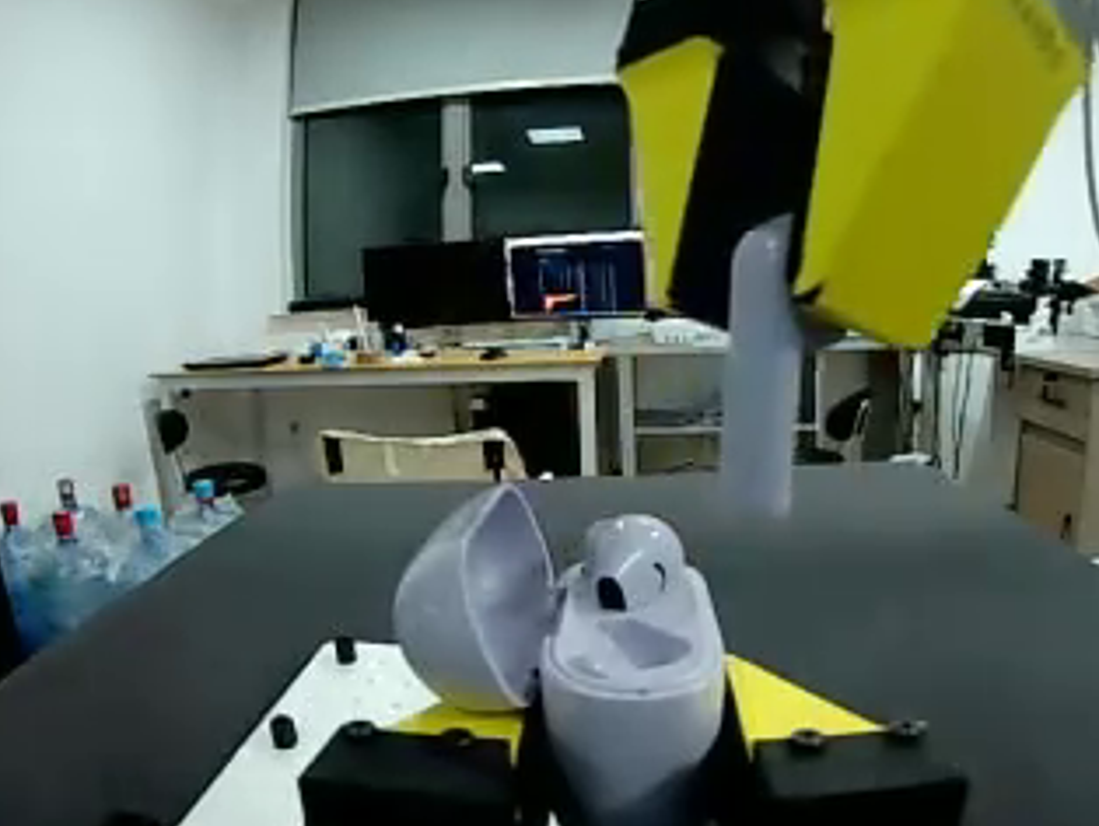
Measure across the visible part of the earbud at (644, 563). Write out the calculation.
Real size: about 1.4 cm
Endpoints: (586, 563), (684, 563)
Size in the image = 684 - 586 = 98 px
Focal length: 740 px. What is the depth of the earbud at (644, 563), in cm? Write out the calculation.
Depth = focal length * real size / size in the image = 740 * 1.4 / 98 = 10.6 cm
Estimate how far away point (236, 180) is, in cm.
284.1
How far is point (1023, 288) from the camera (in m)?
1.892
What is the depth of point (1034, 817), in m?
0.206
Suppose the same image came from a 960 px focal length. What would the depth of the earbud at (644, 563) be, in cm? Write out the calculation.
Depth = focal length * real size / size in the image = 960 * 1.4 / 98 = 13.7 cm
